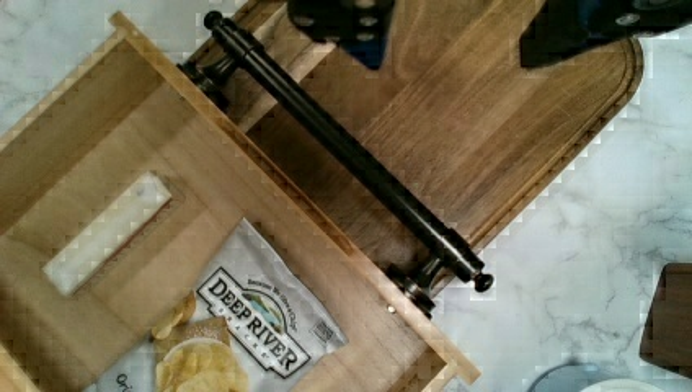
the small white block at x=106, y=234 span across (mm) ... 30
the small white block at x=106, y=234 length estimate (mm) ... 113
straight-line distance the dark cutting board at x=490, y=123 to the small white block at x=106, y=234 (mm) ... 332
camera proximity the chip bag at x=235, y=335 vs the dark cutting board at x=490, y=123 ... chip bag
